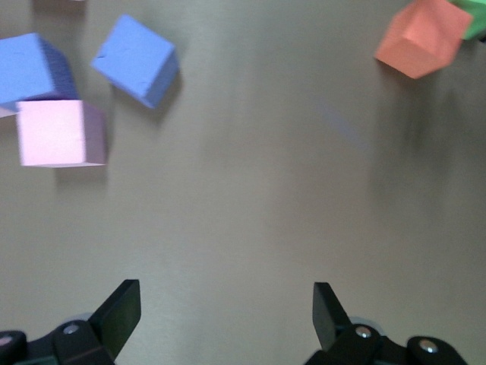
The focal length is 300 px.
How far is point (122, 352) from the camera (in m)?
0.368
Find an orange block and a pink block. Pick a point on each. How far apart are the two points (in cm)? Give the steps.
Orange block: pixel (421, 38), depth: about 32.0 cm
Pink block: pixel (58, 133), depth: about 29.1 cm
Offset in the image plane: about 39.5 cm
Depth offset = 32.0 - 29.1 = 2.9 cm
Straight-line distance = sqrt(offset in the image plane^2 + depth offset^2) = sqrt(39.5^2 + 2.9^2) = 39.6 cm
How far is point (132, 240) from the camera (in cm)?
36.2
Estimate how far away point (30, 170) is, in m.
0.347
